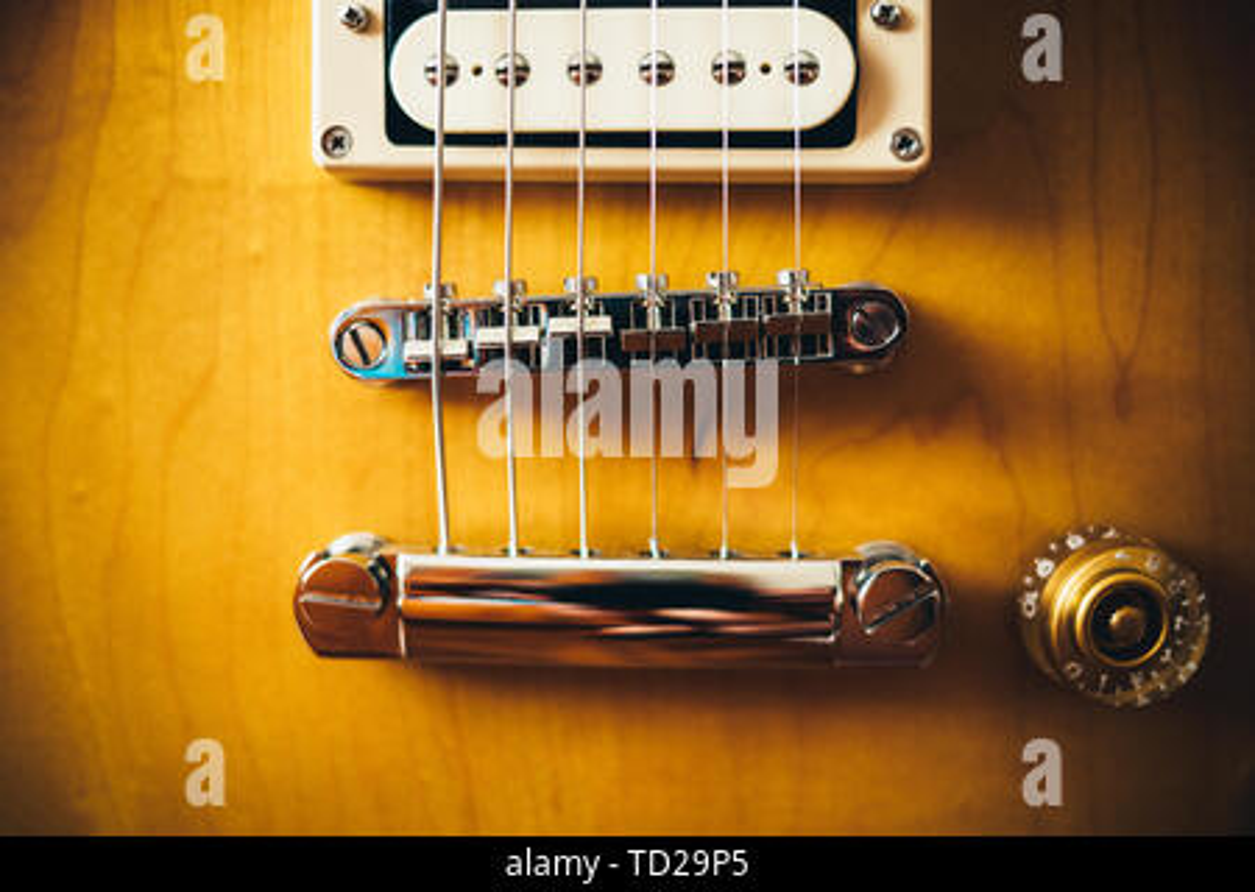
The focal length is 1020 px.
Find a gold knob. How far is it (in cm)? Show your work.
Location: (1114, 617)
Edge pixels: (1030, 572), (1197, 662)
Size in pixels = √((1197 - 1030)² + (662 - 572)²) = 190 px
Actual size ≈ 2.7 cm
Depth = focal length × actual size / size in pixels = 1020 × 2.7 / 190 = 14.5 cm
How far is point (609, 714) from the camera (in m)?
0.153
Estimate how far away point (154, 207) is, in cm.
15.2
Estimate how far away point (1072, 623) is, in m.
0.144
